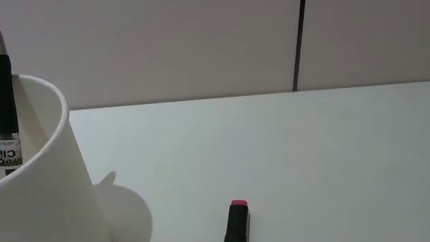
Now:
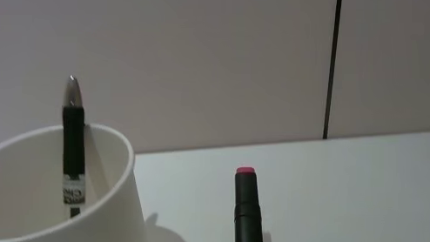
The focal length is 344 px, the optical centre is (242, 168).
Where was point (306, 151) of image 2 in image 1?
[275, 105]
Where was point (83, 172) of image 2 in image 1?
[16, 130]
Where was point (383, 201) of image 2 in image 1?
[351, 156]
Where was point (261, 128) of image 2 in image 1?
[227, 79]
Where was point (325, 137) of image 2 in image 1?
[295, 89]
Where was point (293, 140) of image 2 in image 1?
[262, 93]
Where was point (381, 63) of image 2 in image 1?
[354, 8]
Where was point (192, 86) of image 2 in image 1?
[149, 32]
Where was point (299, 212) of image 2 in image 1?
[265, 169]
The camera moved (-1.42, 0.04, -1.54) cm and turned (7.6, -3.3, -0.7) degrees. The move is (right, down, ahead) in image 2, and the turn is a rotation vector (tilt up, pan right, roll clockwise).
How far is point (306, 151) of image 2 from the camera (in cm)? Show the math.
Match in image 1: (275, 105)
Lens distortion: small
With the camera's turn undone = (275, 105) rotated by (-7.6, 3.3, 0.7) degrees = (295, 152)
Shift in x = 295 - 306 = -11 px
Pixels from centre = 295 - 242 = 53 px
Depth = (focal length · move right - pixels from centre · move ahead) / shift = (344 · (-1.42) - 53 · (-1.54)) / (-11) = (-488.48 - (-81.62)) / (-11) = -406.86 / (-11) = 37.0 cm
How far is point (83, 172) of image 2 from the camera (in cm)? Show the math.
Match in image 1: (16, 130)
Lens distortion: small
With the camera's turn undone = (16, 130) rotated by (-7.6, 3.3, 0.7) degrees = (45, 174)
Shift in x = 45 - 83 = -38 px
Pixels from centre = 45 - 242 = -197 px
Depth = (focal length · move right - pixels from centre · move ahead) / shift = (344 · (-1.42) - (-197) · (-1.54)) / (-38) = (-488.48 - 303.38) / (-38) = -791.86 / (-38) = 20.8 cm
